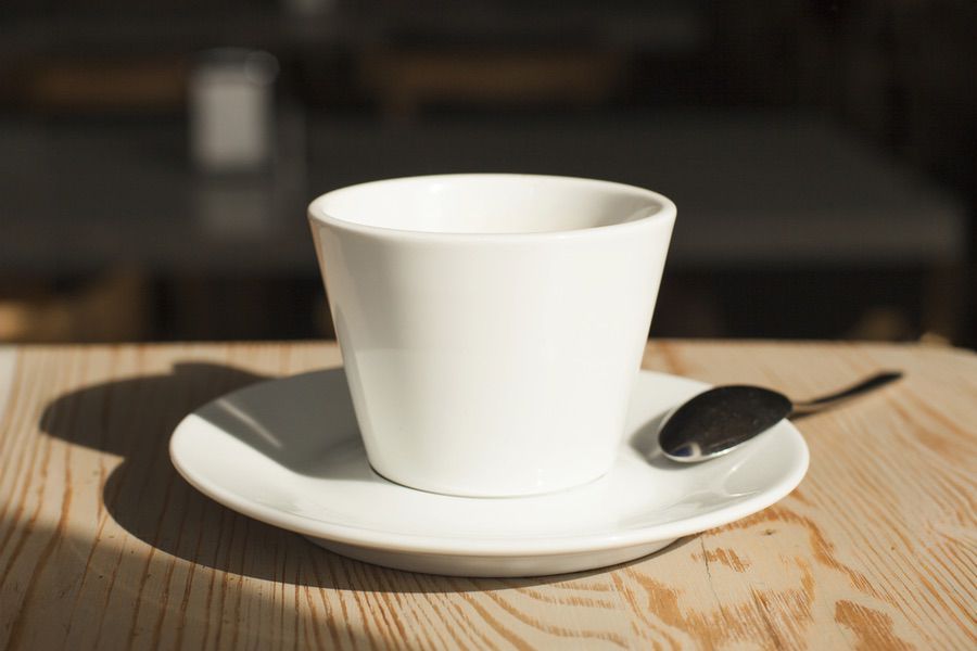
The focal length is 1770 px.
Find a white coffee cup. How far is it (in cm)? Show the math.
Position in the image: (491, 323)
Opposite edges: (341, 340), (654, 304)
Size in pixels = sqrt((654 - 341)^2 + (340 - 304)^2) = 315 px
Actual size ≈ 7.2 cm
Depth = focal length * actual size / size in pixels = 1770 * 7.2 / 315 = 40.5 cm
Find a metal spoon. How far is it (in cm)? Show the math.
Position in the image: (743, 417)
Opposite edges: (658, 438), (901, 373)
Size in pixels = sqrt((901 - 658)^2 + (438 - 373)^2) = 252 px
Actual size ≈ 6.3 cm
Depth = focal length * actual size / size in pixels = 1770 * 6.3 / 252 = 44.2 cm
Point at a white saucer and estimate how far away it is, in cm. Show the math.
Position in the image: (465, 535)
Opposite edges: (174, 461), (782, 496)
Size in pixels = sqrt((782 - 174)^2 + (496 - 461)^2) = 609 px
Actual size ≈ 14.0 cm
Depth = focal length * actual size / size in pixels = 1770 * 14.0 / 609 = 40.7 cm
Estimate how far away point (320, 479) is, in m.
0.42
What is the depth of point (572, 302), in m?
0.40
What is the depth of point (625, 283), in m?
0.40
